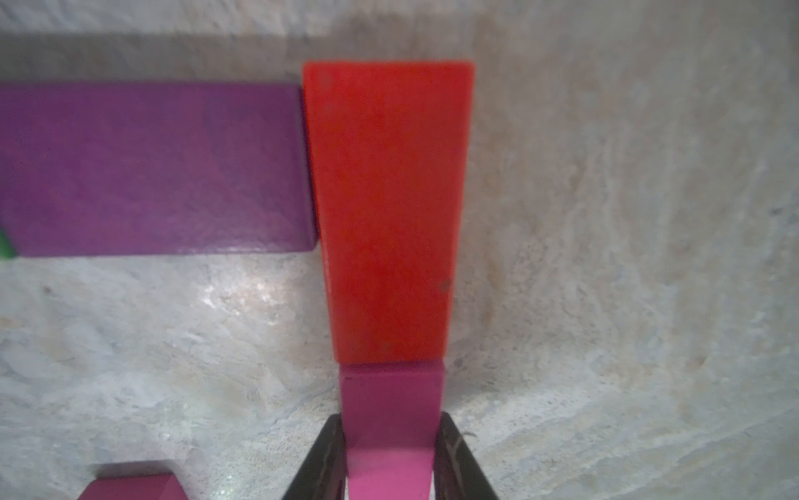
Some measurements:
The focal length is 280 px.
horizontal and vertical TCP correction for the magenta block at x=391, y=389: right 0mm and up 26mm
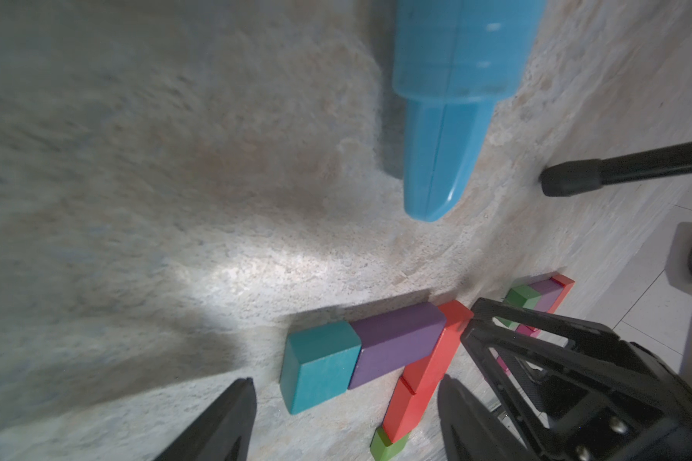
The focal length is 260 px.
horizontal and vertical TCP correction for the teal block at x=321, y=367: left 11mm and up 1mm
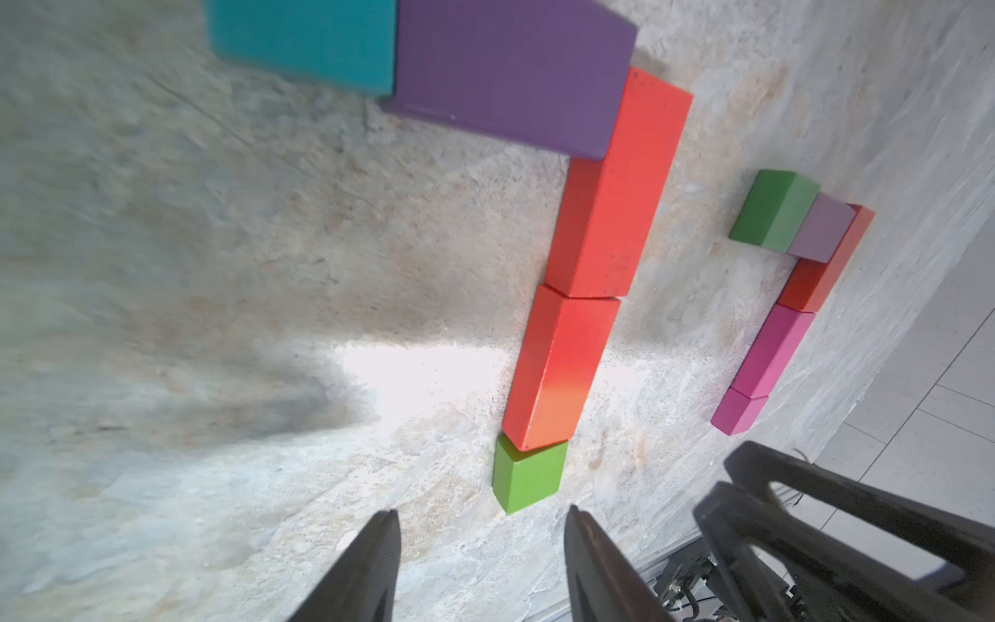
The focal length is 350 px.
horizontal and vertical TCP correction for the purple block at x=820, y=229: right 170mm and up 49mm
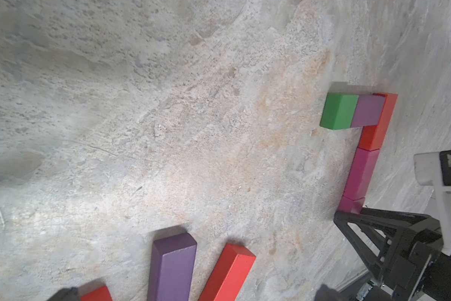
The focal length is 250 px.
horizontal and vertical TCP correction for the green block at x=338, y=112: right 126mm and up 17mm
